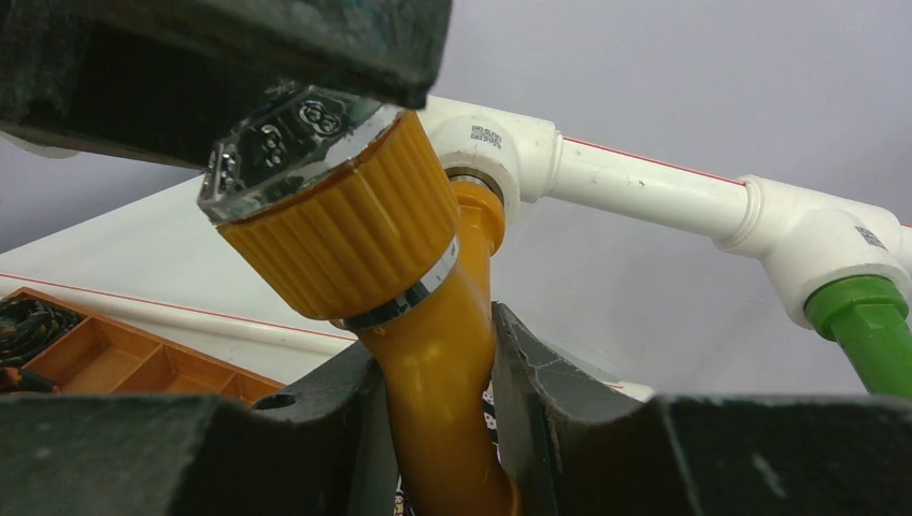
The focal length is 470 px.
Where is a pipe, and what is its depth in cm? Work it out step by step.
Pixel: (612, 182)
Edges: (557, 167), (744, 215)
Span in pixels = √((744 − 557)² + (215 − 167)²) = 193 px
True span ≈ 7.9 cm
Distance from the camera = focal length × true span / span in pixels = 470 × 7.9 / 193 = 19.2 cm
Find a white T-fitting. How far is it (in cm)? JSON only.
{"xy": [822, 239], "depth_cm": 17.5}
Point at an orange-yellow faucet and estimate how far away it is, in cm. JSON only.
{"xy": [369, 237], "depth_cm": 7.3}
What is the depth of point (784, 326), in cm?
50.0
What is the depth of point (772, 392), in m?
0.540
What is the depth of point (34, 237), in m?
0.632
